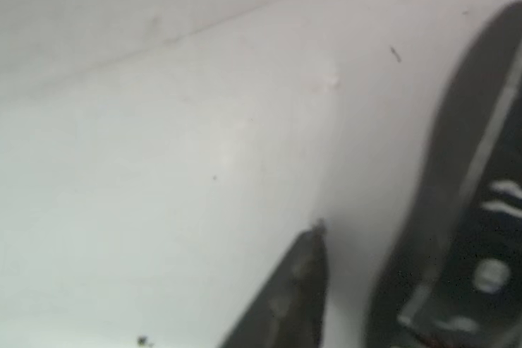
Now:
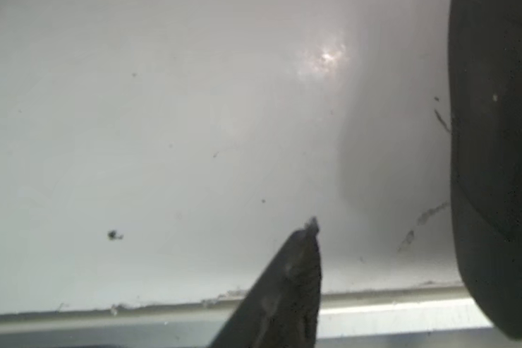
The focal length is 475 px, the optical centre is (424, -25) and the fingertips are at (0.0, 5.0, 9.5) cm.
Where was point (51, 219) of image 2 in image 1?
[74, 311]
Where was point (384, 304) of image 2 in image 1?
out of view
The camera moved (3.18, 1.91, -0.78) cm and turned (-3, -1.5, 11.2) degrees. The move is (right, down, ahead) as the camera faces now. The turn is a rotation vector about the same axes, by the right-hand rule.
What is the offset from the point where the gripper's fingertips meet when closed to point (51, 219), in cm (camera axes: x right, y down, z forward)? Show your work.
Same point in image 1: (74, 311)
Lens distortion: small
Corrected for the turn = (74, 311) rotated by (3, 1.5, -11.2) degrees = (170, 326)
Disparity in x = 170 − 51 = 119 px
Pixels from centre = 170 − 424 = -254 px
Depth = (focal length × move right − pixels from centre × move ahead) ÷ disparity = (475 × 3.18 − (-254) × (-0.78)) ÷ 119 = (1510.5 − 198.12) ÷ 119 = 1312.38 ÷ 119 = 11.0 cm
Right of the camera ≈ -8.7 cm
Down from the camera ≈ 5.3 cm
From the fingertips = (right, down, depth) − fingertips = (-8.7, 5.3, 11.0) − (0.0, 5.0, 9.5) = (-8.7, 0.3, 1.5) cm
If I closed now, would that point be between the fingertips? no
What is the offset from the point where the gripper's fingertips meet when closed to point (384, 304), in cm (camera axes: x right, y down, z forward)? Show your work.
Same point in image 1: out of view, so can't triangulate
Depth by eye ≈ 11.7 cm
Right of the camera ≈ -1.0 cm
Down from the camera ≈ 7.6 cm
From the fingertips = (right, down, depth) − fingertips = (-1.0, 7.6, 11.7) − (0.0, 5.0, 9.5) = (-1.0, 2.6, 2.2) cm
If I closed now, would that point be between the fingertips? no
